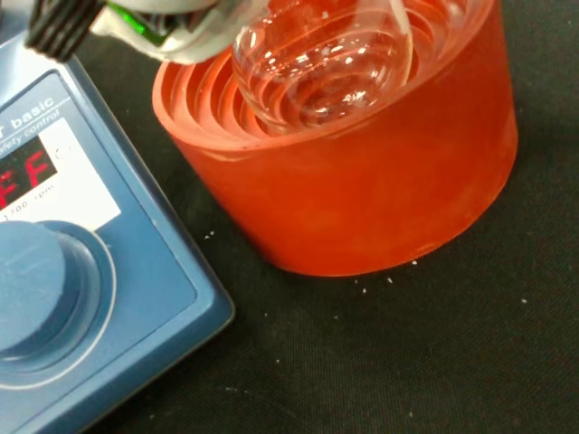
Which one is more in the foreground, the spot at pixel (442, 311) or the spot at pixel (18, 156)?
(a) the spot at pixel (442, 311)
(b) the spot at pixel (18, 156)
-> a
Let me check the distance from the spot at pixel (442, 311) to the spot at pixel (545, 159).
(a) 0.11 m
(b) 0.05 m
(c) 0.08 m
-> b
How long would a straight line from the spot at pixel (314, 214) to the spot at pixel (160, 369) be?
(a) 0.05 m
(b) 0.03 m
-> a
